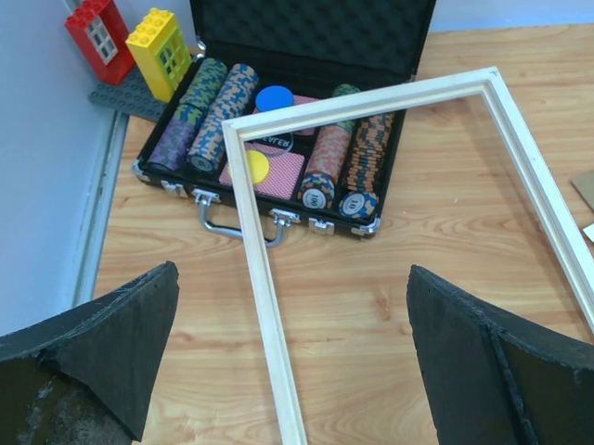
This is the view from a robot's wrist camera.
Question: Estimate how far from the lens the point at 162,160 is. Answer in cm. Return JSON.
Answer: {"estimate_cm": 47}

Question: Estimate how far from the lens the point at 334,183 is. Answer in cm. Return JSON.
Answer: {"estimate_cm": 46}

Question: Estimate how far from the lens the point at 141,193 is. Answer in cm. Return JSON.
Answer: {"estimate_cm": 51}

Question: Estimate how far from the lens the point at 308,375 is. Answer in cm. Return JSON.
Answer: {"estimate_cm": 40}

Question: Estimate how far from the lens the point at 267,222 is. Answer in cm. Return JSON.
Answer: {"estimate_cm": 48}

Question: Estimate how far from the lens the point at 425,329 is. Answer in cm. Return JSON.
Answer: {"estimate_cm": 13}

